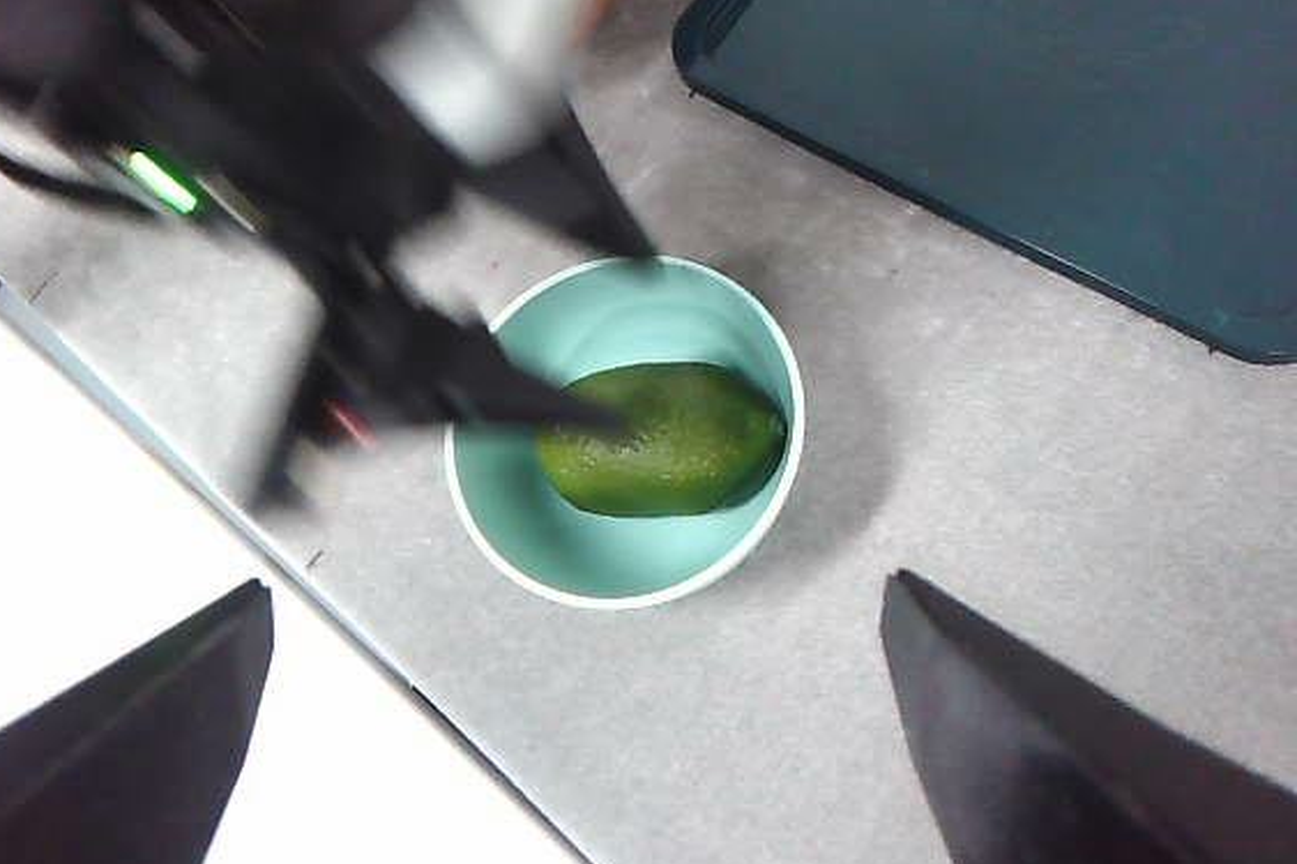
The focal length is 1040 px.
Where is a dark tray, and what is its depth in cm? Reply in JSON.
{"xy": [1033, 28], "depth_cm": 39.7}
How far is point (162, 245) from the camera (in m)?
0.50
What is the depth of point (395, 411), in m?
0.24
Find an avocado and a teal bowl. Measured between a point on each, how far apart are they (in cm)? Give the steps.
Avocado: at (701, 448), depth ~ 33.0 cm
Teal bowl: at (609, 314), depth ~ 37.6 cm
Offset in the image plane ~ 5.3 cm
Depth offset = 37.6 - 33.0 = 4.6 cm
Total distance = sqrt(offset in the image plane**2 + depth offset**2) = sqrt(5.3**2 + 4.6**2) = 7.0 cm
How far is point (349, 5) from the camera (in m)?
0.18
